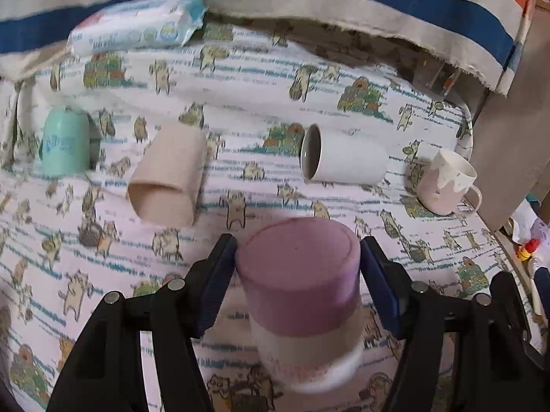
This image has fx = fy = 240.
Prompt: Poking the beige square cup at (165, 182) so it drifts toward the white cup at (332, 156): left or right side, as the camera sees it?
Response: Left.

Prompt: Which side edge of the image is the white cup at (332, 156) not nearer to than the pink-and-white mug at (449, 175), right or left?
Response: Right.

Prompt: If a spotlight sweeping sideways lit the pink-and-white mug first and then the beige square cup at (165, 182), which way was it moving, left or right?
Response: Left.

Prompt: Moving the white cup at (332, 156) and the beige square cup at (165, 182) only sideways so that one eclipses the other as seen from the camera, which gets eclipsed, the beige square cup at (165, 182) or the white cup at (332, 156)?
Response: The white cup.

